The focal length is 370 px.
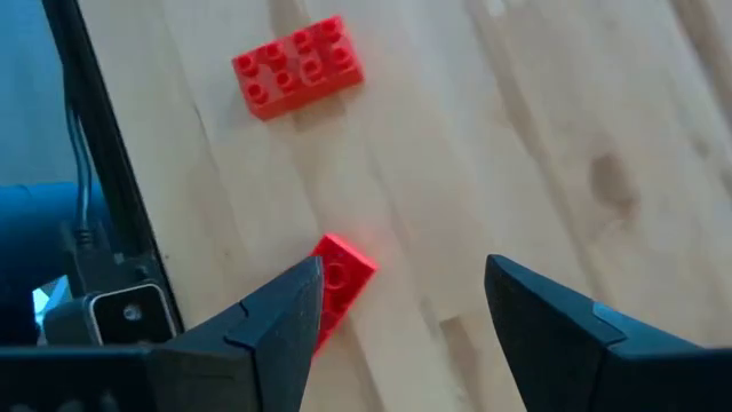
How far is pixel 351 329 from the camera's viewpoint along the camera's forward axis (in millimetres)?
203

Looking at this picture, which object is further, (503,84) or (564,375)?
(503,84)

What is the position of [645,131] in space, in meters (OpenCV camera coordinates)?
(0.143, -0.040, 0.194)

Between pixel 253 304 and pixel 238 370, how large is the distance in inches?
0.82

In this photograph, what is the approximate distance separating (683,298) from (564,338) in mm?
172

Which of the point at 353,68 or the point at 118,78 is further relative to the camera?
the point at 118,78

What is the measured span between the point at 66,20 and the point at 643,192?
352mm

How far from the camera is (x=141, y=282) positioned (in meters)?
0.198

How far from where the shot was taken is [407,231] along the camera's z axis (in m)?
0.203

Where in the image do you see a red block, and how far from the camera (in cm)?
(341,275), 18.5 cm

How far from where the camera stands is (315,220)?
0.208m

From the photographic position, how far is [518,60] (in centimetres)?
20.1

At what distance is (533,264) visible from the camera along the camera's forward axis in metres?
0.195

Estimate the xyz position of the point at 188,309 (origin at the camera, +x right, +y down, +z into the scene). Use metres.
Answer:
(-0.107, 0.059, 0.213)

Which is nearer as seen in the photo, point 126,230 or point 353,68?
point 353,68

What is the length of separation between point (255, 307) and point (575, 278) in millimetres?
178

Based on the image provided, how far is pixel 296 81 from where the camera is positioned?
0.191 meters

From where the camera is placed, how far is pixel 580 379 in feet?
0.214
